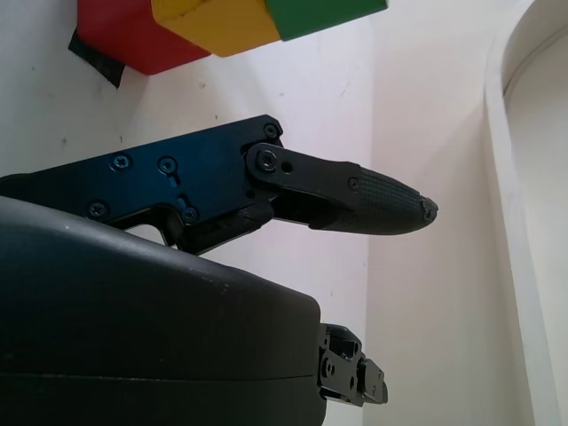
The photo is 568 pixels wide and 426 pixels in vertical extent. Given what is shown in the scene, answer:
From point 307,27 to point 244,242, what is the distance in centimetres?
18.9

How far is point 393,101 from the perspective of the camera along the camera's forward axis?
93.7cm

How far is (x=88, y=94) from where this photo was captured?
0.179 m

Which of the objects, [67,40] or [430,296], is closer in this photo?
[67,40]

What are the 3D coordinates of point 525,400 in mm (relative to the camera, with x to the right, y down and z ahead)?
(379, 303, 559)

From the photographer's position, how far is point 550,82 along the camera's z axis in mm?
876

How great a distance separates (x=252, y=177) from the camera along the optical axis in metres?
0.090

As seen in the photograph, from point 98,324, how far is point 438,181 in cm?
86.7

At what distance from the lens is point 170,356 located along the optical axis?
0.061 m

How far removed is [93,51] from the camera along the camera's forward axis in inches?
7.19

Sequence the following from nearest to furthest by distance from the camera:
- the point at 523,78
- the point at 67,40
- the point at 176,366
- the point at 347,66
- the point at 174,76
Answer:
the point at 176,366 → the point at 67,40 → the point at 174,76 → the point at 347,66 → the point at 523,78

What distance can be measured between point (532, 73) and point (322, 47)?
73.5cm

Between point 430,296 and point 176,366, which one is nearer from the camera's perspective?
point 176,366

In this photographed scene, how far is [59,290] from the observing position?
0.168ft

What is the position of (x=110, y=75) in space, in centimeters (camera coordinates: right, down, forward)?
(-10.1, -7.7, 19.2)

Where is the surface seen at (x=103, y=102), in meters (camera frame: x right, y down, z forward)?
(-0.102, -0.060, 0.187)

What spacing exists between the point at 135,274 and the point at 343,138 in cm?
53.4

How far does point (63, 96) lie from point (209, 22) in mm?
79

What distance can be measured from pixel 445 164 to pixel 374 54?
1.034 ft

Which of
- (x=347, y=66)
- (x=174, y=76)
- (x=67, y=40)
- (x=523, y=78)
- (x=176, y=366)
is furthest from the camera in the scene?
(x=523, y=78)

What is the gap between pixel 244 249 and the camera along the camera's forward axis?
30.4cm

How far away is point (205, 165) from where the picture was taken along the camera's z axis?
0.286 feet
